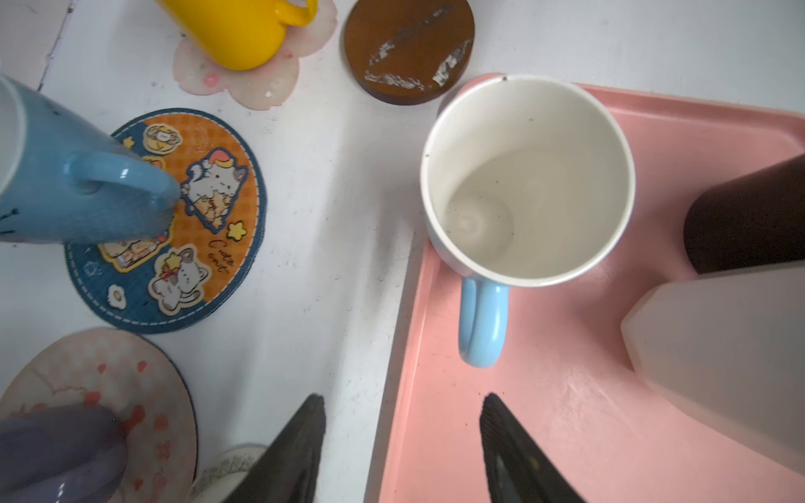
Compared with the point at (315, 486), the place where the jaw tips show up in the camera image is higher.
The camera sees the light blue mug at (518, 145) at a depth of 153 millimeters.
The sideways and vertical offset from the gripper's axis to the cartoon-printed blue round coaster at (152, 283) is 202 millimeters left and 42 millimeters down.
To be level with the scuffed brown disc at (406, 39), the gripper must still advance 218 millimeters.
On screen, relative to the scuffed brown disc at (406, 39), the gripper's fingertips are lower.
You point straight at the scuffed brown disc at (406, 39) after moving 5 millimeters right and 125 millimeters up.
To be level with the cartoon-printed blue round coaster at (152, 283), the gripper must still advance 130 millimeters.
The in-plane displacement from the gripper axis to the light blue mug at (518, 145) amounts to 64 millimeters right and 64 millimeters up.
